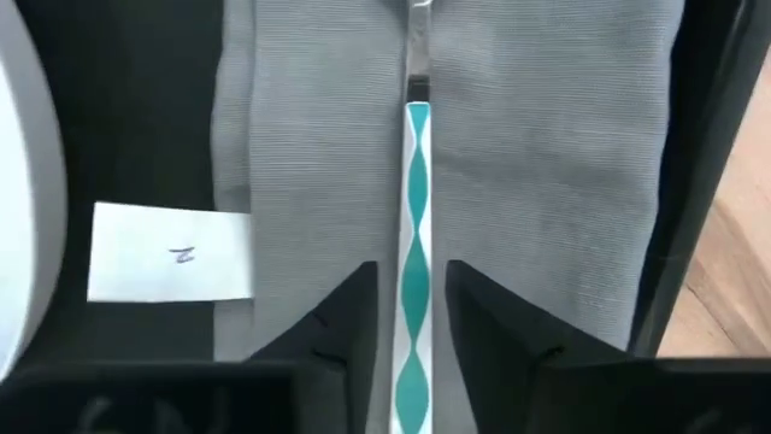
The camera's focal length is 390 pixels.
Looking at the white label near column 169, row 252 and the folded grey napkin near column 543, row 181, the one lying closer to the gripper's fingertips is the folded grey napkin.
The way the teal-and-white-handled utensil near column 413, row 300 must go, vertically in the frame, to land at the folded grey napkin near column 543, row 181 is up.
To place the teal-and-white-handled utensil near column 413, row 300 at the folded grey napkin near column 543, row 181, the robot would have to move it horizontally to the right in the image.
